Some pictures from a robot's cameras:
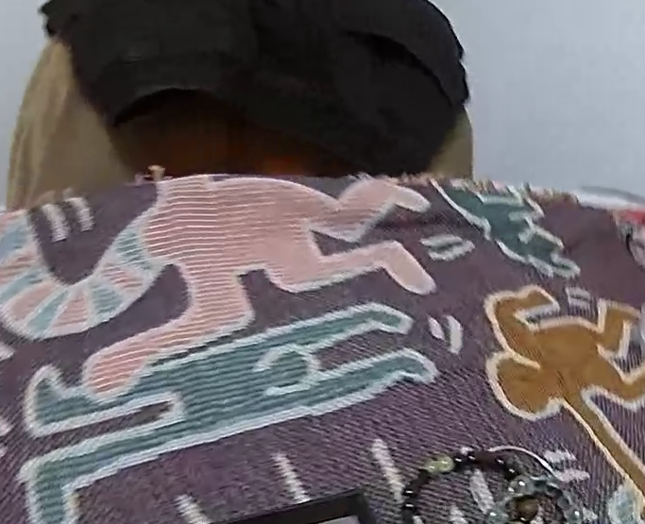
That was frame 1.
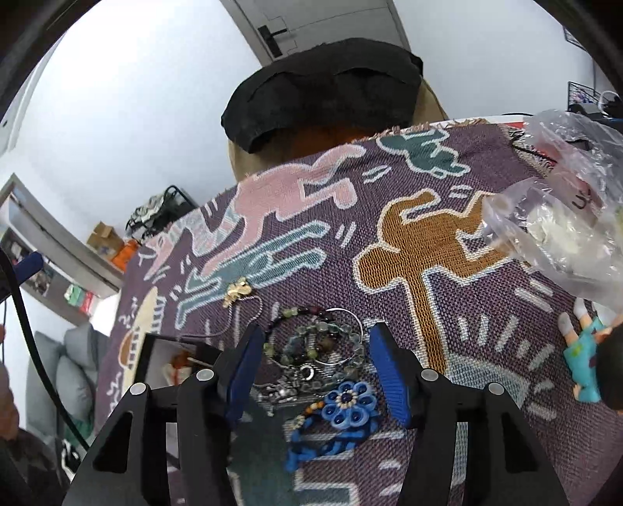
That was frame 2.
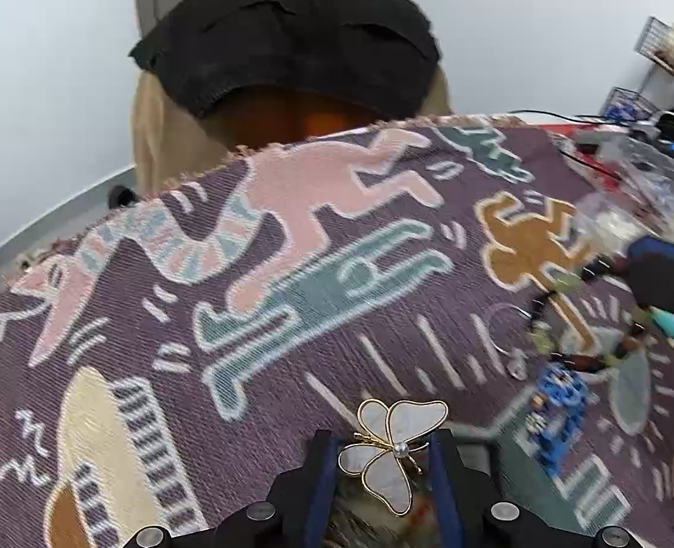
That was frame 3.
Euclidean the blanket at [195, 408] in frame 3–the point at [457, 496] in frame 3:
0.208 m
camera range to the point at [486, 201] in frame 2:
0.160 m
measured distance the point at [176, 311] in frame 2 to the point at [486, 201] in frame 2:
0.385 m
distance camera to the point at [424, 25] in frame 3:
0.550 m
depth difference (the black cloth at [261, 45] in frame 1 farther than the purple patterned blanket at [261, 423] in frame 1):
0.314 m
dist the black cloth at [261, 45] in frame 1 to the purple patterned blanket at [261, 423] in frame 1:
0.438 m
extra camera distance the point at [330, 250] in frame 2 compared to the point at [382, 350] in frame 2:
0.150 m
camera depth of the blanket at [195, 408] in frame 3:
0.234 m
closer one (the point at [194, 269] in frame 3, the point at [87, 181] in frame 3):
the point at [194, 269] in frame 3
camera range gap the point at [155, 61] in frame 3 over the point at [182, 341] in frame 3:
0.140 m
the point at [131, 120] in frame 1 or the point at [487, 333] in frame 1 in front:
the point at [487, 333] in frame 1
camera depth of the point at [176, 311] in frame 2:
0.295 m
